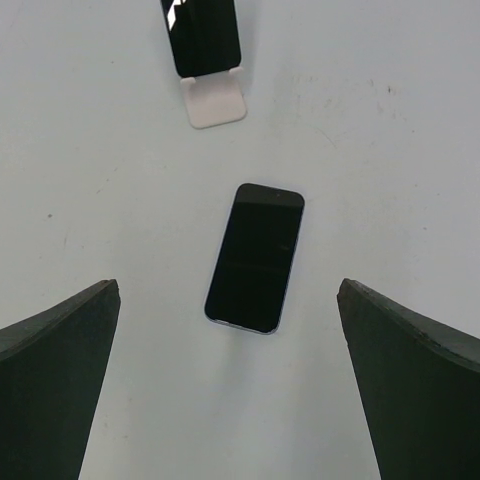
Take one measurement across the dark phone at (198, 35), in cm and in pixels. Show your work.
True span ≈ 6.9 cm
Edge pixels: (170, 39), (237, 30)
Span in pixels = √((237 − 170)² + (39 − 30)²) = 68 px
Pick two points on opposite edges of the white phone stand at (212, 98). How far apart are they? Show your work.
True span ≈ 6.4 cm
Edge pixels: (186, 104), (241, 93)
Span in pixels = √((241 − 186)² + (104 − 93)²) = 56 px
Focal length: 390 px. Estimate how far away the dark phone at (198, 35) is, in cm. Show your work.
Distance = focal length × true span / span in pixels = 390 × 6.9 / 68 = 39.6 cm
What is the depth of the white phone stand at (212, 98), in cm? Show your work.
Distance = focal length × true span / span in pixels = 390 × 6.4 / 56 = 44.6 cm
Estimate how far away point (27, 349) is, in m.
0.084
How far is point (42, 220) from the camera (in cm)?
41.3
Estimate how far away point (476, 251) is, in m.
0.375
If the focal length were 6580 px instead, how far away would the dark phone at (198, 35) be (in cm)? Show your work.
Distance = focal length × true span / span in pixels = 6580 × 6.9 / 68 = 667.7 cm
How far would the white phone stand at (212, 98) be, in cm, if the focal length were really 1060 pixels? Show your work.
Distance = focal length × true span / span in pixels = 1060 × 6.4 / 56 = 121.1 cm
